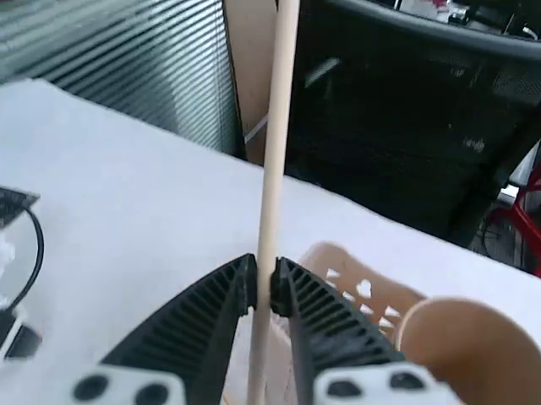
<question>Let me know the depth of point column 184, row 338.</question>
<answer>9.1 cm</answer>
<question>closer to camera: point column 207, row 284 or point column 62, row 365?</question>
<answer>Point column 207, row 284</answer>
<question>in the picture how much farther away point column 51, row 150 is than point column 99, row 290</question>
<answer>12.4 cm</answer>
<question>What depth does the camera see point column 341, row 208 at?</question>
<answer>48.3 cm</answer>
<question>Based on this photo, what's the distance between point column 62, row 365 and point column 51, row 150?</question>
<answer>30.0 cm</answer>
